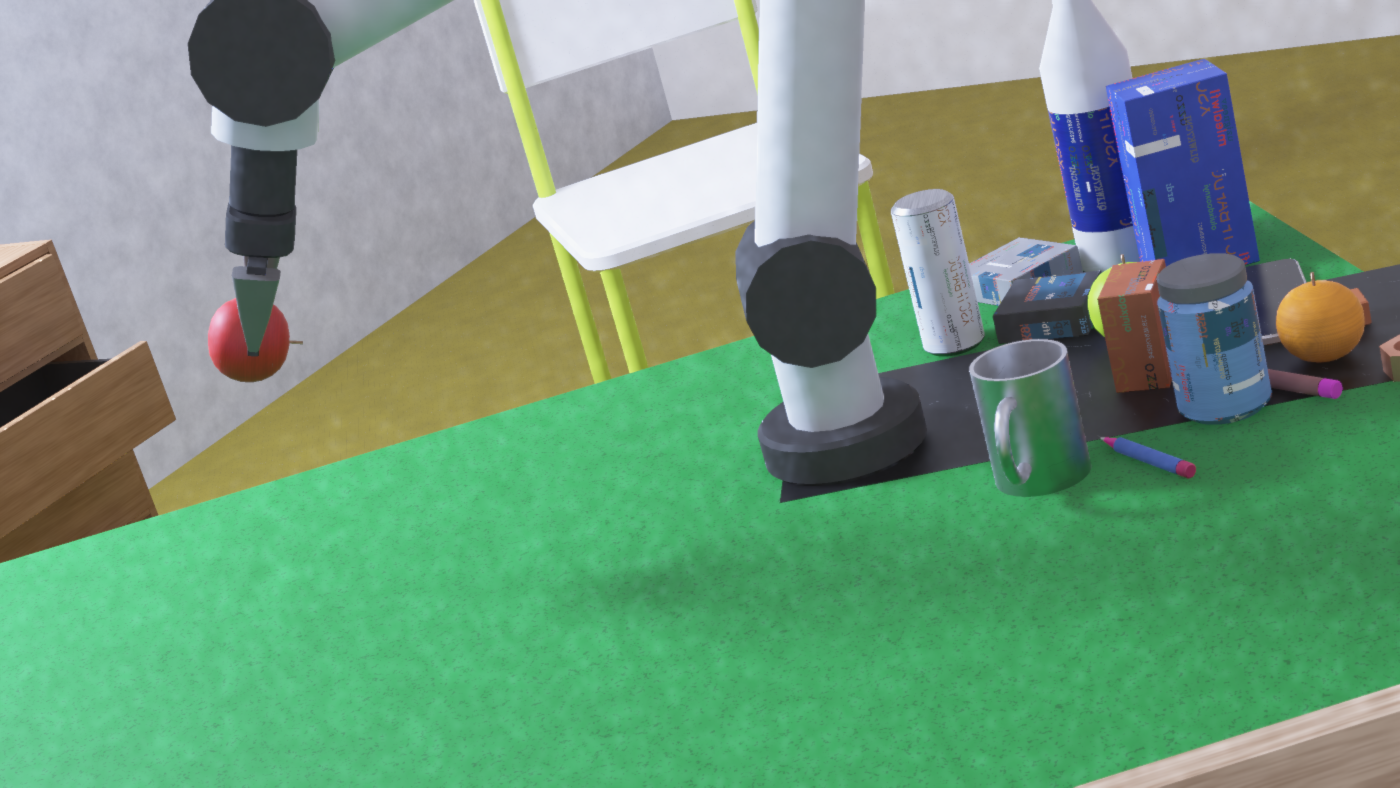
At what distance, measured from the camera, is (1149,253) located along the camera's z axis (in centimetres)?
185.5

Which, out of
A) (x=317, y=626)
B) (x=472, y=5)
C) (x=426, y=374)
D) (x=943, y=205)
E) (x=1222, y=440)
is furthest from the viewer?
(x=472, y=5)

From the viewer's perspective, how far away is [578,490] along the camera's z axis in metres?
1.77

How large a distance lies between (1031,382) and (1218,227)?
0.41 metres

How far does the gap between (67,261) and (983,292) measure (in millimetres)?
2376

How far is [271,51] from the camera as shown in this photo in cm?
150.8

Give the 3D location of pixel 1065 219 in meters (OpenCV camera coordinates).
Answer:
(0.684, -0.327, 4.060)

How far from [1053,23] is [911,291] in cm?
26.4

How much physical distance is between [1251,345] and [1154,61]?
3467 millimetres

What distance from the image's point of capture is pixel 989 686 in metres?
1.32

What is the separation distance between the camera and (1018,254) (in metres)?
1.94

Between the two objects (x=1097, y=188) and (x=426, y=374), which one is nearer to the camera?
(x=1097, y=188)

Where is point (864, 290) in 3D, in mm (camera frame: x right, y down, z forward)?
(122, -77, 1603)

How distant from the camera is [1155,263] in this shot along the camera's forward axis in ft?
5.50

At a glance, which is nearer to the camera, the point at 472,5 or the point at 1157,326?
the point at 1157,326

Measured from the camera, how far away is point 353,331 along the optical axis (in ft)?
14.75

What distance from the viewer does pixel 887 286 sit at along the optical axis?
314.1cm
